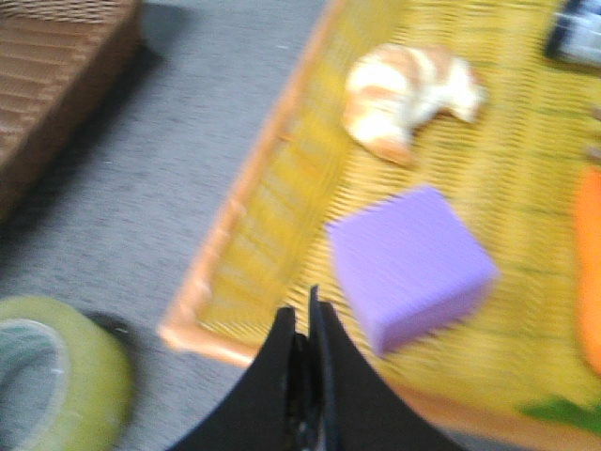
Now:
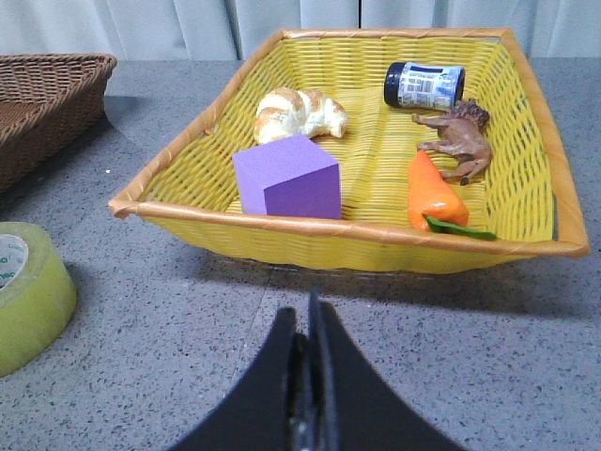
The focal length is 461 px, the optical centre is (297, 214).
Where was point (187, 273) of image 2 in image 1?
hidden
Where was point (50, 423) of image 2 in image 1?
out of view
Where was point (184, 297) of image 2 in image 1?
hidden
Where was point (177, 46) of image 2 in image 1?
out of view
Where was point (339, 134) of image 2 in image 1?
[470, 119]
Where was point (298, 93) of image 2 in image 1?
[416, 57]
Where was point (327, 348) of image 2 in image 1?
on the gripper
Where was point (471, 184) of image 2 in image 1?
out of view
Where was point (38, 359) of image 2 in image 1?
out of view
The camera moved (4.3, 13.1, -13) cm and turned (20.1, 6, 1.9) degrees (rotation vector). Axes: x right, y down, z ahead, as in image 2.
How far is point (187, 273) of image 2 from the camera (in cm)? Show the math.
Same point in image 1: hidden, so can't triangulate
Estimated depth ≈ 35.6 cm
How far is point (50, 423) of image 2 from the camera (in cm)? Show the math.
Same point in image 1: out of view, so can't triangulate
Estimated depth ≈ 26.7 cm
